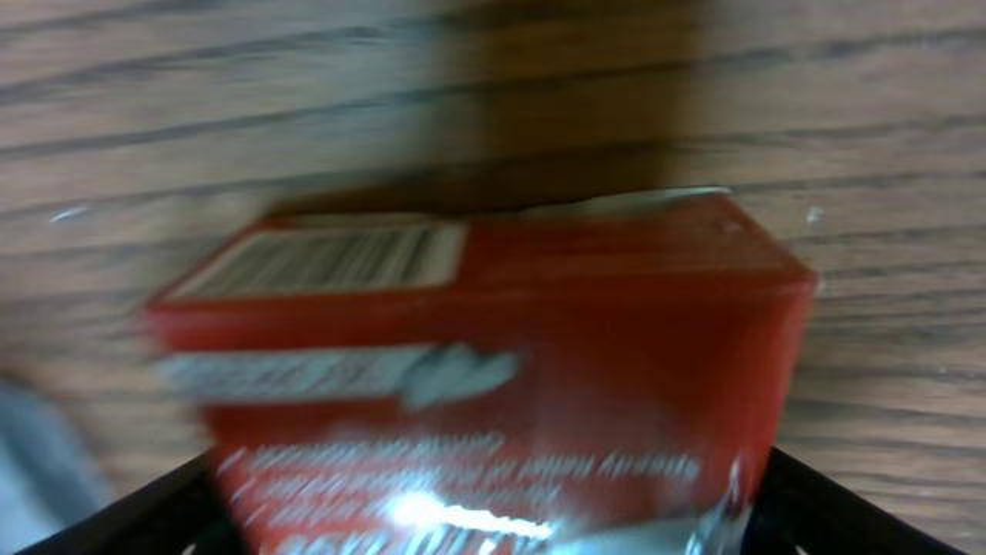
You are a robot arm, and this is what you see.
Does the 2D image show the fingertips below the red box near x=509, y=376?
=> yes
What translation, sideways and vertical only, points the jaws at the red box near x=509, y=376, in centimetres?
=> right 0.3 cm; up 3.9 cm
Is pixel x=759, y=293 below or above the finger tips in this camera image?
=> above
